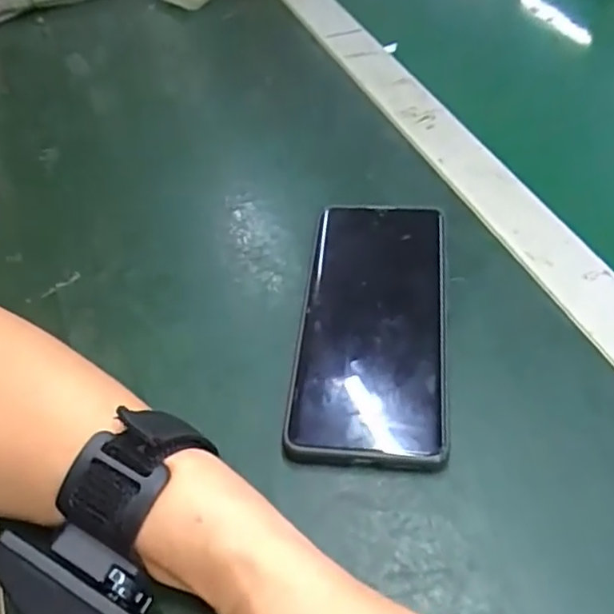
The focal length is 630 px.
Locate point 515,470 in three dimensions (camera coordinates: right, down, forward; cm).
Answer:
(9.5, 7.4, 28.6)

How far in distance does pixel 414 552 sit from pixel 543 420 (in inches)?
3.48

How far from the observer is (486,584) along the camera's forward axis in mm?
258

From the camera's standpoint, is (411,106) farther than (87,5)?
No

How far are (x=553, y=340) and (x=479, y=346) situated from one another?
0.037 m

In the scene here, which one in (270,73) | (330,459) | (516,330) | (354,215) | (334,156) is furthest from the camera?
(270,73)

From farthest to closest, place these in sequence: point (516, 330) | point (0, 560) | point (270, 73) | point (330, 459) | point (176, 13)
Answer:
1. point (176, 13)
2. point (270, 73)
3. point (516, 330)
4. point (330, 459)
5. point (0, 560)

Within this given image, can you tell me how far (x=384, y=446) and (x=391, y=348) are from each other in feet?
0.179

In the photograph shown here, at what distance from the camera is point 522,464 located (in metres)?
0.287

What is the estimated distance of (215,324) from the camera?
35.0cm

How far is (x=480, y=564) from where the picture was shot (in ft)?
0.860

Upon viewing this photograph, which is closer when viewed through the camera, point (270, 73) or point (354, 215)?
point (354, 215)

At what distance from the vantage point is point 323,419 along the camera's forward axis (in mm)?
296

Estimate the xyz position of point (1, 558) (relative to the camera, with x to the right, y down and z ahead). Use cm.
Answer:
(-12.0, 9.8, 24.7)

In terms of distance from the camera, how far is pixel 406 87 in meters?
0.475

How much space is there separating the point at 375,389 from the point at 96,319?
16.6cm

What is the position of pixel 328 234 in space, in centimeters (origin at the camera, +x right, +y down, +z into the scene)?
(1.2, -4.2, 36.9)

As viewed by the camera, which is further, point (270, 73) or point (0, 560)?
point (270, 73)

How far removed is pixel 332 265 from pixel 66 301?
15.9 centimetres

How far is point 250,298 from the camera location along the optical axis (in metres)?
0.359

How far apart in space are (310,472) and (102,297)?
6.53 inches

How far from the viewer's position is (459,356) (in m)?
0.319

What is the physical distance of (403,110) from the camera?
0.457 m
